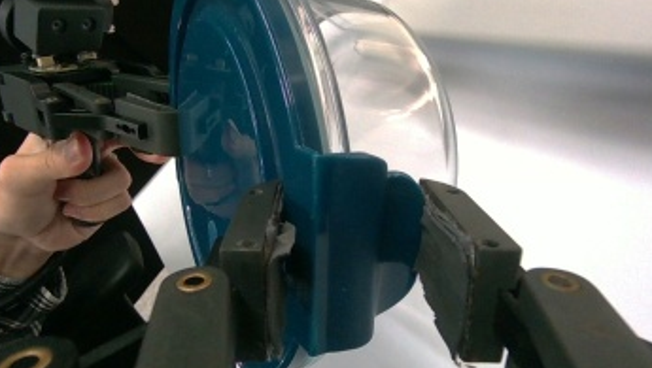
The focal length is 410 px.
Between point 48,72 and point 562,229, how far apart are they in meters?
0.299

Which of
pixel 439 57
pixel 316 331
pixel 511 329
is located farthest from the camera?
pixel 439 57

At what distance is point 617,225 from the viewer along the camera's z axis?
0.645 feet

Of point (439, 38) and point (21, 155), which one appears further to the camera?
point (439, 38)

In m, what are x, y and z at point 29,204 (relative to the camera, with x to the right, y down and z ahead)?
(-0.199, 0.014, 0.268)

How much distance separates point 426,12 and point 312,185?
0.325m

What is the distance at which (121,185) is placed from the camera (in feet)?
0.951

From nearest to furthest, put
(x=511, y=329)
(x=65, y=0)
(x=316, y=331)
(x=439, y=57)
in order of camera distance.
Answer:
(x=511, y=329), (x=316, y=331), (x=65, y=0), (x=439, y=57)

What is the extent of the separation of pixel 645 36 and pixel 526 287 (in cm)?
23.6

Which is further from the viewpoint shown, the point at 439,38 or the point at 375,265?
the point at 439,38

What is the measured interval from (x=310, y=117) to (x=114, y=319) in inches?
16.84

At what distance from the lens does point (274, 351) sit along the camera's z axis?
0.250 ft

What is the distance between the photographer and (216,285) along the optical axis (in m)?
0.067

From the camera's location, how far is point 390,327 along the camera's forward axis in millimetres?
233

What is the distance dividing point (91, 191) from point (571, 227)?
0.292 metres

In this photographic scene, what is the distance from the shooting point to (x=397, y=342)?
226 mm

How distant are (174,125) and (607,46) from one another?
0.249 m

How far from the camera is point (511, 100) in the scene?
0.884ft

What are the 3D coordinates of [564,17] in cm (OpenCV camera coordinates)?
(15.4, -10.7, 26.9)

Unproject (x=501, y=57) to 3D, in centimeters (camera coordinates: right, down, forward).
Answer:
(12.4, -8.9, 29.4)

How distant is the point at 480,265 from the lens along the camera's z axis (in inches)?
2.86

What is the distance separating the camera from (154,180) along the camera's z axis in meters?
0.504

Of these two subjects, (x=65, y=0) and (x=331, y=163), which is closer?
(x=331, y=163)
